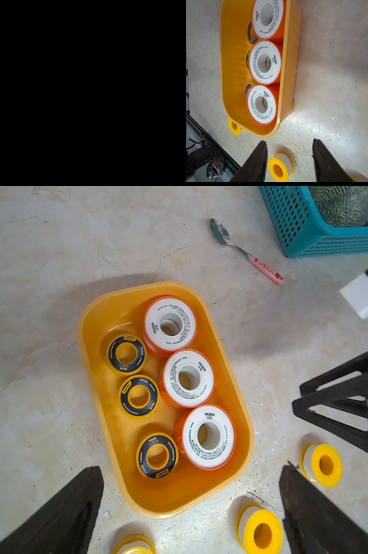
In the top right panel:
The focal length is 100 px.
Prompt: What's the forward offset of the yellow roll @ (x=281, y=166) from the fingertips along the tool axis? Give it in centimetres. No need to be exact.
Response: 6 centimetres

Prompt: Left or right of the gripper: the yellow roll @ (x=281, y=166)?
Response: left

